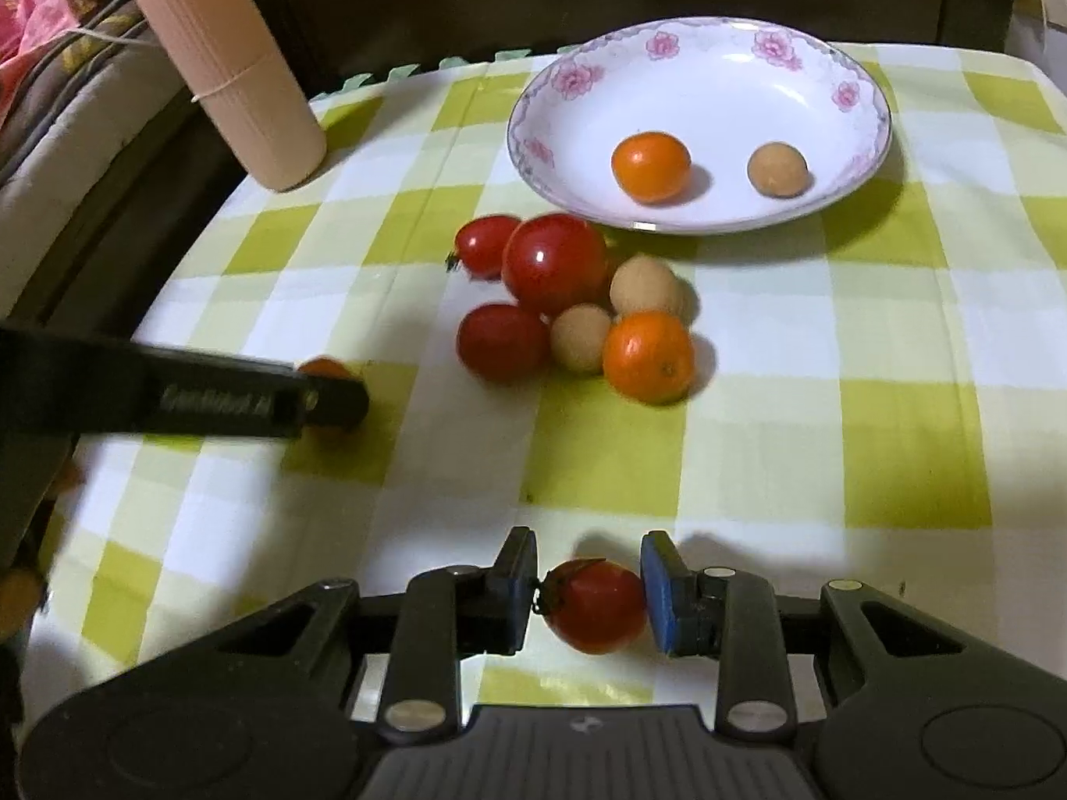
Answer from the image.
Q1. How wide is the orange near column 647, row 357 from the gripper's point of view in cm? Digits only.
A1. 3.1

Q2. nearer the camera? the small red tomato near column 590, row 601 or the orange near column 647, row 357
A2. small red tomato

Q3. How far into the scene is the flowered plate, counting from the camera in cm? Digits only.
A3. 27.4

